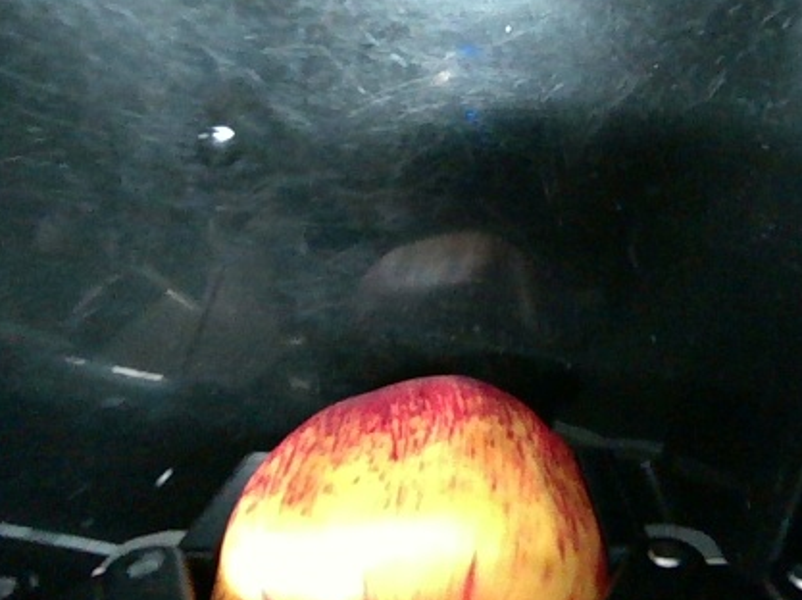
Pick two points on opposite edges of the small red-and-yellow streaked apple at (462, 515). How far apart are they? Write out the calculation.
Actual span ≈ 5.9 cm
Endpoints: (231, 515), (595, 515)
Span in pixels = 595 − 231 = 364 px
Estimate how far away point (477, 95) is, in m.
0.16
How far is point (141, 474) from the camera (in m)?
0.18
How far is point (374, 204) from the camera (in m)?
0.17
